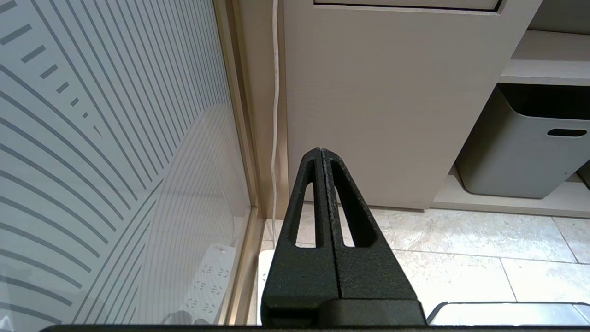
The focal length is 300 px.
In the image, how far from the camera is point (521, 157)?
74.8 centimetres

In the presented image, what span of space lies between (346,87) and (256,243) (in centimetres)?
44.9

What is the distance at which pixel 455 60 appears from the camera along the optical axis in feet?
1.77

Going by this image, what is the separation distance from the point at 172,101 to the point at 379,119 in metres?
0.46

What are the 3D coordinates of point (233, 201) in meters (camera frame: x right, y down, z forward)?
(-0.122, 0.064, 0.601)

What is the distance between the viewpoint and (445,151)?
2.316ft

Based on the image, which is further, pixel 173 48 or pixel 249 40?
pixel 249 40

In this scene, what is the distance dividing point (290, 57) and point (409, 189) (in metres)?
0.49

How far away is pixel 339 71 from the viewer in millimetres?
580

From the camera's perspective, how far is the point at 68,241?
194 mm

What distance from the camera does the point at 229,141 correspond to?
1.815ft

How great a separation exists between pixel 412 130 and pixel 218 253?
482mm

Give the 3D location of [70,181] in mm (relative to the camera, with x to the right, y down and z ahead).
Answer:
(-145, 8, 193)

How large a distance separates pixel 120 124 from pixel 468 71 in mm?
577

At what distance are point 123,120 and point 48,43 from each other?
0.257 ft

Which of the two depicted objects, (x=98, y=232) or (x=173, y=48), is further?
(x=173, y=48)

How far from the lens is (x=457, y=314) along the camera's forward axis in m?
0.47

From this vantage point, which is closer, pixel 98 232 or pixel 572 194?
pixel 98 232

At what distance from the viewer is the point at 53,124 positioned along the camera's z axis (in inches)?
6.99

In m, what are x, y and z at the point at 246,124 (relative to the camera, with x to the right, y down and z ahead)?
(-0.094, -0.089, 0.593)

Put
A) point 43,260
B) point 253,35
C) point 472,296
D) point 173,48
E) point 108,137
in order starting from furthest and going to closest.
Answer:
point 472,296
point 253,35
point 173,48
point 108,137
point 43,260

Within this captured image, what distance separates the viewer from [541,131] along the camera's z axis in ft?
2.23

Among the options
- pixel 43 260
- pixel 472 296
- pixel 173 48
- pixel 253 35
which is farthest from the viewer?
pixel 472 296
